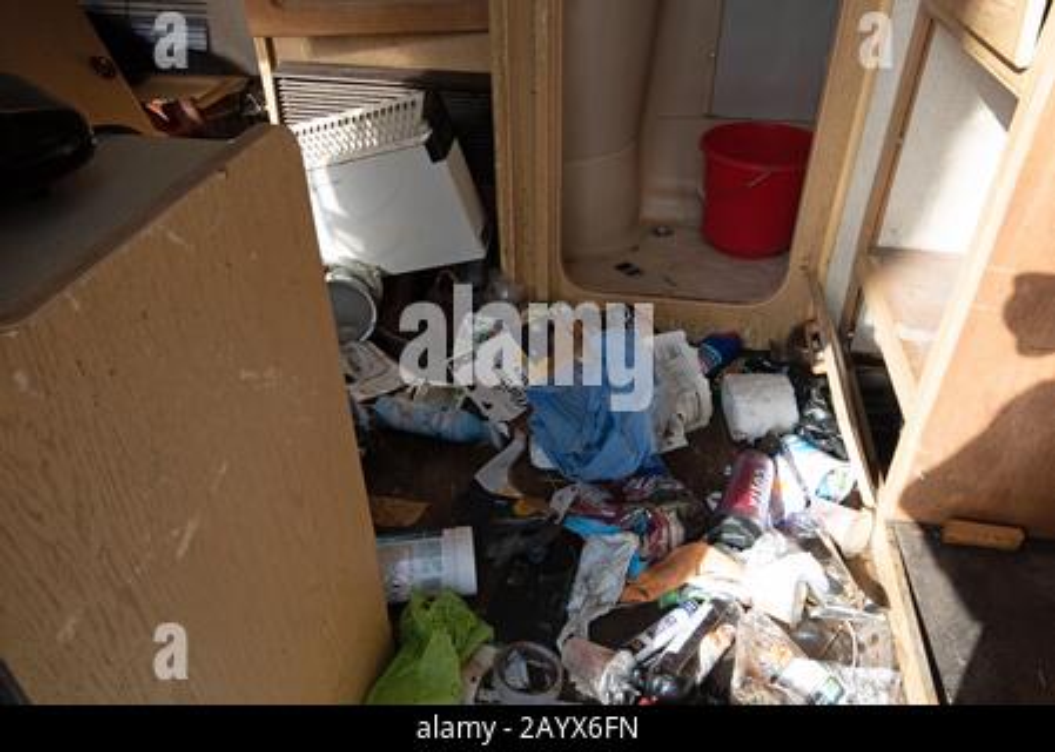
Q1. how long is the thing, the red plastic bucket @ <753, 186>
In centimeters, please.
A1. Roughly 30.9 centimeters at its longest.

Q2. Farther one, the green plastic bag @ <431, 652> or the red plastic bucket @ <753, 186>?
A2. It would be the red plastic bucket.

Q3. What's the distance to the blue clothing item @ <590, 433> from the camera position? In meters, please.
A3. 1.759 meters from the camera.

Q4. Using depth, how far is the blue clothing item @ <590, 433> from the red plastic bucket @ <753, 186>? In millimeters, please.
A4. Around 777 millimeters.

